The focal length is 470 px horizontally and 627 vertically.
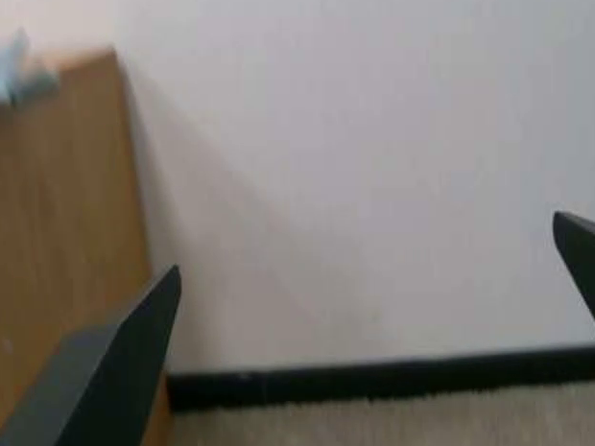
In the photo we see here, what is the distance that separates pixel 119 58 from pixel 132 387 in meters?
0.586

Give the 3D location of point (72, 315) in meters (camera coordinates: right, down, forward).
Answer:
(-0.235, 0.072, 0.519)

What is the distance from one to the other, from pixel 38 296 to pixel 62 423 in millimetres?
423

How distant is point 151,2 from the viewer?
608mm

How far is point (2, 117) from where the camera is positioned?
415mm

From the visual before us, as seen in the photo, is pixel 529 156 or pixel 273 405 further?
pixel 273 405

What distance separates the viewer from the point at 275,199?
0.670m

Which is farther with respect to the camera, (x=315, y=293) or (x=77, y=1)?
(x=315, y=293)

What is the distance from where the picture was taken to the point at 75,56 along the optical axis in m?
0.594

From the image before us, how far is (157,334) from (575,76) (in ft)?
2.067

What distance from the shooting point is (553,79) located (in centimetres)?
58.5

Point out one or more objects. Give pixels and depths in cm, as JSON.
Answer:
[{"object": "bare wall", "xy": [413, 74], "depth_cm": 60.2}]

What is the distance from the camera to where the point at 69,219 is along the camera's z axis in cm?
51.3

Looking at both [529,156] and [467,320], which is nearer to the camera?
[529,156]

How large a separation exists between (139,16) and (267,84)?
0.177 m

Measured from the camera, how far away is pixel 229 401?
0.769 m

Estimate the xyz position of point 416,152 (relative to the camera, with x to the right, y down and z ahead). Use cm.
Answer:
(16.6, -7.3, 63.2)

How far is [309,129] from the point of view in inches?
25.07
